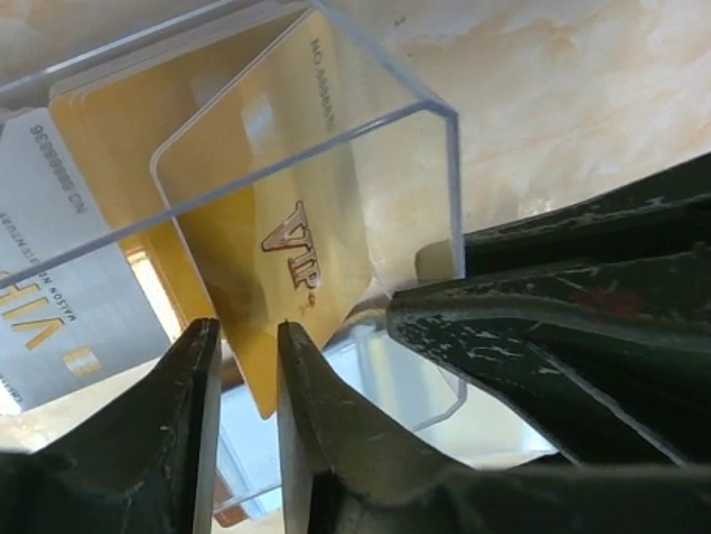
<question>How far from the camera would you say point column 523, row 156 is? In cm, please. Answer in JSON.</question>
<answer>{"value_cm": 21.6}</answer>
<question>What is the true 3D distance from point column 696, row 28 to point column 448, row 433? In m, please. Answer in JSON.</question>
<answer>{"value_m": 0.191}</answer>
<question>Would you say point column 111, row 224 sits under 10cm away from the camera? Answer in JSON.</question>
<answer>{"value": false}</answer>
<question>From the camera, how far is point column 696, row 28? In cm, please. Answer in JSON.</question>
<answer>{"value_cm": 21.0}</answer>
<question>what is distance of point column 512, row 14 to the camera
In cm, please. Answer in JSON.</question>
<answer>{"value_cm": 17.9}</answer>
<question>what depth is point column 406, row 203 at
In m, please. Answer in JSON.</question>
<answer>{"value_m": 0.209}</answer>
